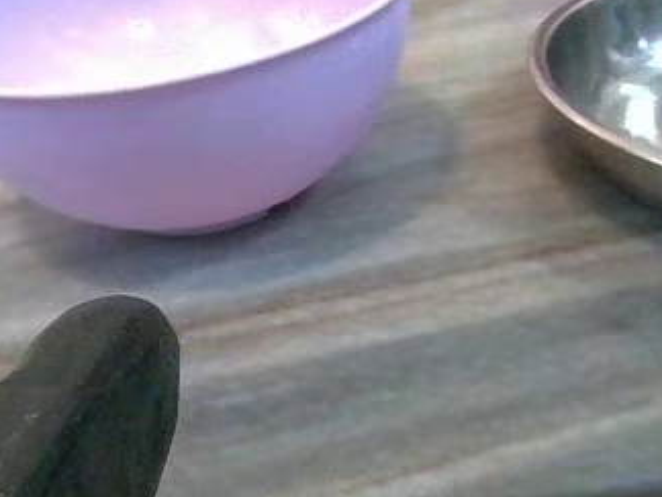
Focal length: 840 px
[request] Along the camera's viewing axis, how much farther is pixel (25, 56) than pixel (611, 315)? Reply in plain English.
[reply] Pixel (25, 56) sits 7.6cm further back.
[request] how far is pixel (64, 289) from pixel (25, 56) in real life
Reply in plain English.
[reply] The distance is about 8.1cm.
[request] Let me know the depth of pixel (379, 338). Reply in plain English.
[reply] The depth is 19.9cm.
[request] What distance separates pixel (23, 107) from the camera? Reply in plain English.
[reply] 18.6cm or so.
